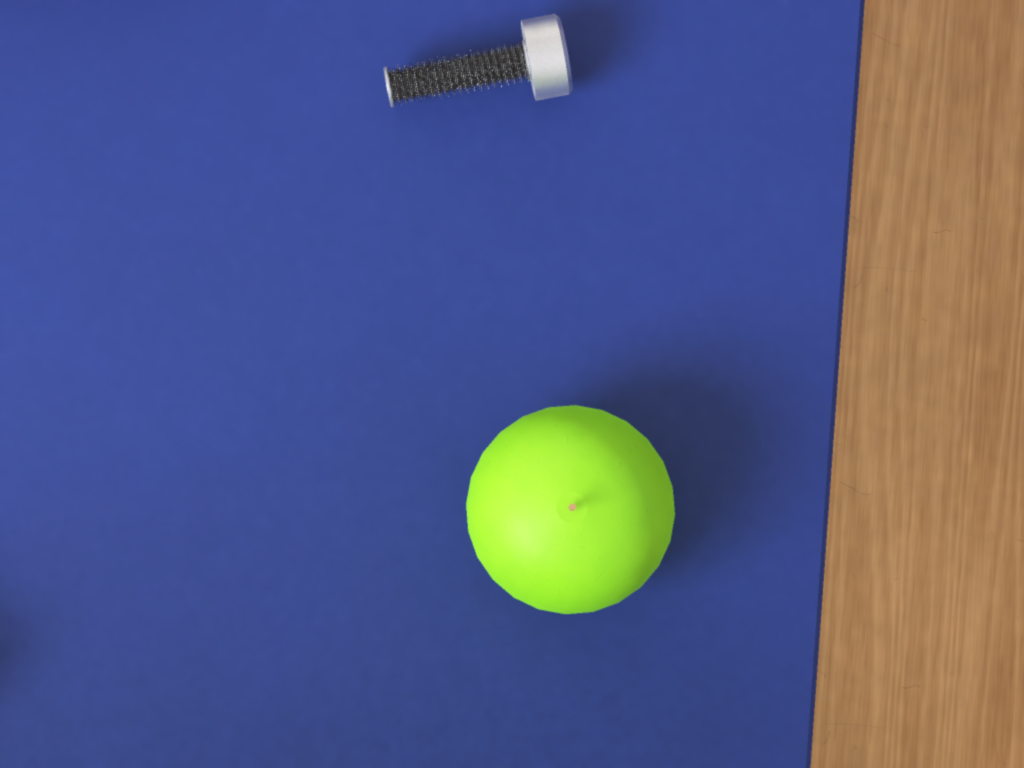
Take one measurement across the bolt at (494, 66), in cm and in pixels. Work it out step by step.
Physical size ≈ 6.8 cm
Edges: (387, 86), (567, 53)
Size in the image = √((567 − 387)² + (86 − 53)²) = 183 px
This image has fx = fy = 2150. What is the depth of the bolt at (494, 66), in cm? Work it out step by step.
Depth = focal length × physical size / size in the image = 2150 × 6.8 / 183 = 79.9 cm
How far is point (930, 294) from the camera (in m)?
1.507
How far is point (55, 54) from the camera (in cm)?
82.2
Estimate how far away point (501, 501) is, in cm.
74.5
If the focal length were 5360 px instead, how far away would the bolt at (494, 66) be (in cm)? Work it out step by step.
Depth = focal length × physical size / size in the image = 5360 × 6.8 / 183 = 199.2 cm
